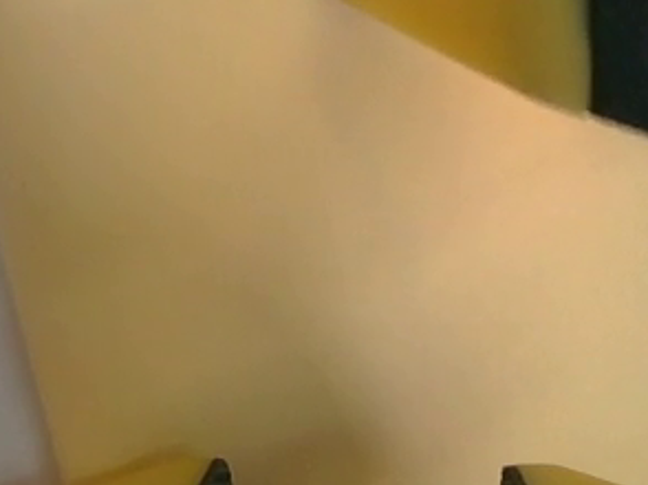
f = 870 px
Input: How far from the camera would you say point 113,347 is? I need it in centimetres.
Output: 9.1 cm
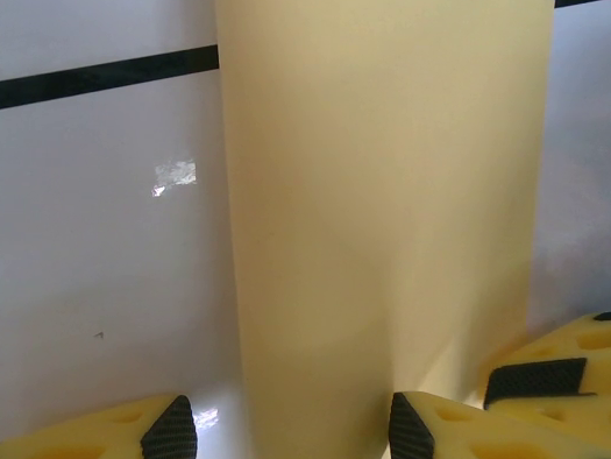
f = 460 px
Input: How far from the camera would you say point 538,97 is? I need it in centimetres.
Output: 11.9 cm
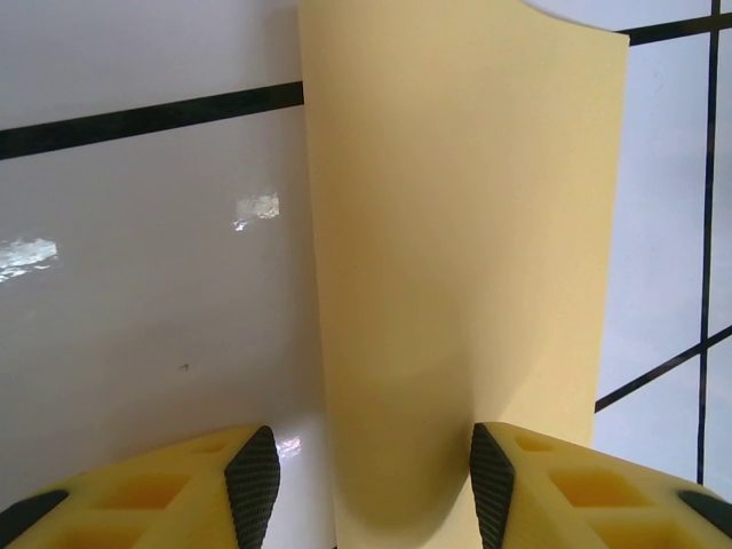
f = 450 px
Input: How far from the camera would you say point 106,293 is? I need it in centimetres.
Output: 7.5 cm
